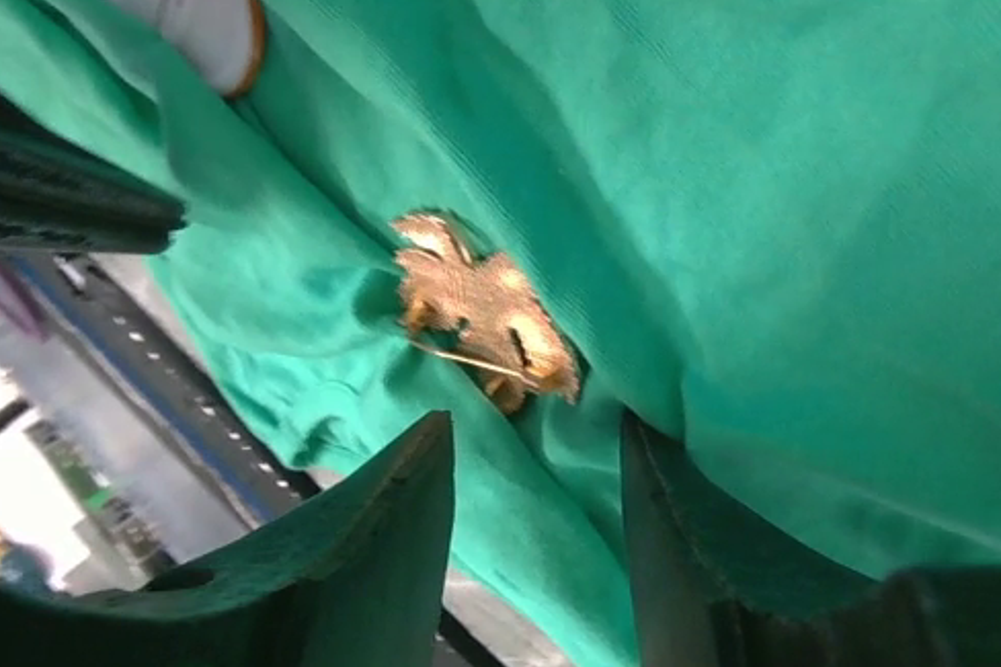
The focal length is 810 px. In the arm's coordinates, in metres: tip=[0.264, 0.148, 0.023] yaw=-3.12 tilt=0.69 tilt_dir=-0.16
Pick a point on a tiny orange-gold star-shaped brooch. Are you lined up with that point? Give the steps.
Tiny orange-gold star-shaped brooch: pixel (462, 294)
Spot straight below the gripper: (547, 419)
Gap right in the picture ≈ -0.023 m
Gap up in the picture ≈ 0.015 m
Picture right, in the arm's axes = (cos(yaw), sin(yaw)) = (cos(-3.12), sin(-3.12)) = (-1.000, -0.022)
Picture up, in the arm's axes = (-sin(yaw), cos(yaw)) = (0.022, -1.000)
Move = gap right · picture right + gap up · picture up = -0.023 · (-1.000, -0.022) + 0.015 · (0.022, -1.000) = (0.023, -0.014) m
Goal = tip + move = (0.264, 0.148) + (0.023, -0.014) = (0.287, 0.134) m
Distance to move = √(0.023² + (-0.014)²) = 0.027 m
Lined up (within 0.02 m)? 0.027 ≥ 0.02, so no
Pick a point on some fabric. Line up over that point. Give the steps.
Fabric: pixel (823, 128)
Spot straight below the gripper: (547, 419)
Gap right in the picture ≈ 0.038 m
Gap up in the picture ≈ 0.071 m
Picture right, in the arm's axes = (cos(yaw), sin(yaw)) = (cos(-3.12), sin(-3.12)) = (-1.000, -0.022)
Picture up, in the arm's axes = (-sin(yaw), cos(yaw)) = (0.022, -1.000)
Move = gap right · picture right + gap up · picture up = 0.038 · (-1.000, -0.022) + 0.071 · (0.022, -1.000) = (-0.036, -0.072) m
Goal = tip + move = (0.264, 0.148) + (-0.036, -0.072) = (0.228, 0.076) m
Distance to move = √((-0.036)² + (-0.072)²) = 0.080 m
Lined up before moving (within 0.02 m)? 0.080 ≥ 0.02, so no
